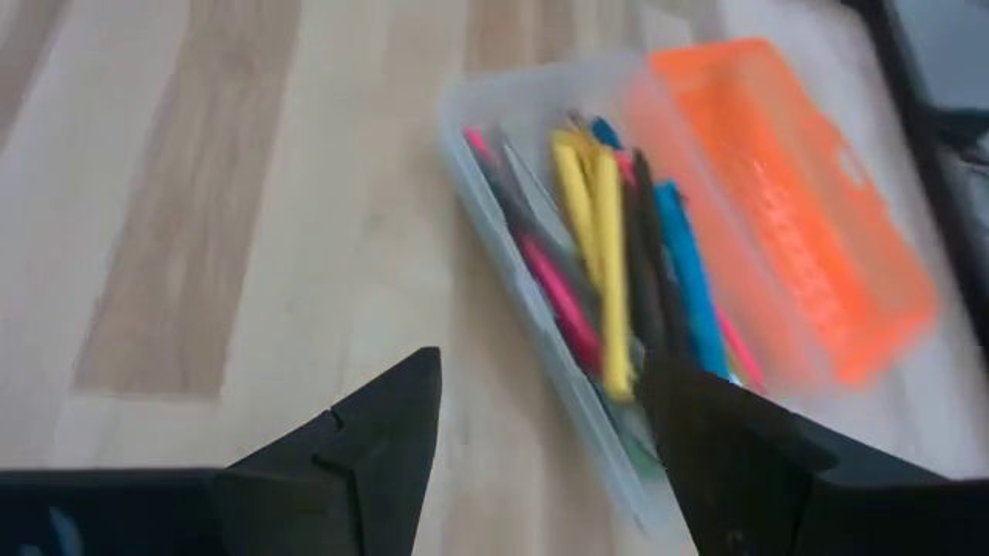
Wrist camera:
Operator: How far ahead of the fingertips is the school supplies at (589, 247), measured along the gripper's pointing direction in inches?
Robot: 5.8 inches or so.
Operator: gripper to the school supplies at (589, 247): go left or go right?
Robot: Hmm, right.
